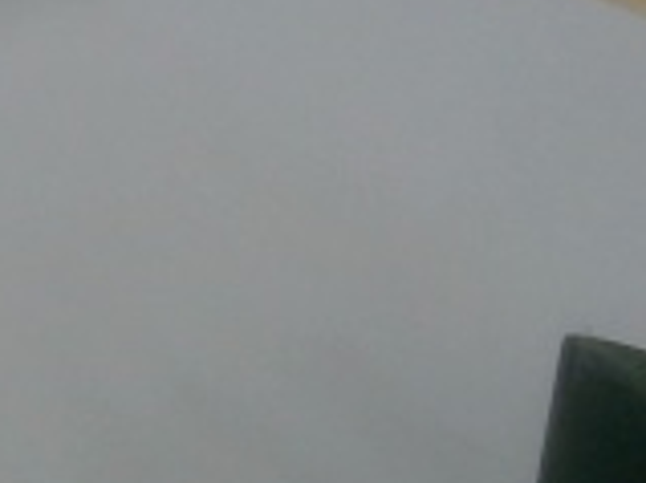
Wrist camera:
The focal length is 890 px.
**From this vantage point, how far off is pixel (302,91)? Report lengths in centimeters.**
33.6 centimeters.

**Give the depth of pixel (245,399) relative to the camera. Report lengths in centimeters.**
23.4 centimeters.

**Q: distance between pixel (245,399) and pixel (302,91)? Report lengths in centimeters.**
14.1 centimeters.

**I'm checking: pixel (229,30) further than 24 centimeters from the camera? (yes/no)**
Yes.

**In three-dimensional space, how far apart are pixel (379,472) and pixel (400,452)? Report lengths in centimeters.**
0.8 centimeters.

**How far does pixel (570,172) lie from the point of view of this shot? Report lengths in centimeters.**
31.8 centimeters.

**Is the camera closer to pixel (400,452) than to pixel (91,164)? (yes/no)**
Yes.

